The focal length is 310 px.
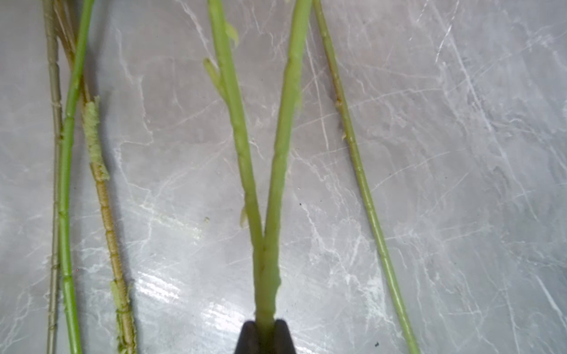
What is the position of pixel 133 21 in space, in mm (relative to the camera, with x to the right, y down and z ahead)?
(-88, -86, 171)

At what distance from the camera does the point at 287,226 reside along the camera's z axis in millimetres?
193

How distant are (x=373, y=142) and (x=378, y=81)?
36 millimetres

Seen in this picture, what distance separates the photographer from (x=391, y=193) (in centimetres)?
20.1

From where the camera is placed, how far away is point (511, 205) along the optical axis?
0.213 meters

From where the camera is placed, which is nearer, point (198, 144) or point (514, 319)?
point (198, 144)

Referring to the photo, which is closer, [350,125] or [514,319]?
[350,125]

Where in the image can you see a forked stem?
(268,265)

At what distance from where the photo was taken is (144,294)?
0.606 feet

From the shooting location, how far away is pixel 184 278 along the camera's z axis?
18.7 cm

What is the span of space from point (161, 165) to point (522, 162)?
0.765 ft

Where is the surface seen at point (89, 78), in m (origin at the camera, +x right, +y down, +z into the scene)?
(-0.114, -0.054, 0.170)

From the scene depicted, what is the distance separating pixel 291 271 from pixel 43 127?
0.554 ft

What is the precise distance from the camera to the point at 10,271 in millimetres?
173

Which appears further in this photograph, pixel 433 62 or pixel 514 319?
pixel 514 319

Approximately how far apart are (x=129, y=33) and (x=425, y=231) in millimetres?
217

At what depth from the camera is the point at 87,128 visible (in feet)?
0.535

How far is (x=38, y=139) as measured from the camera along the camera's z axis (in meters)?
0.169
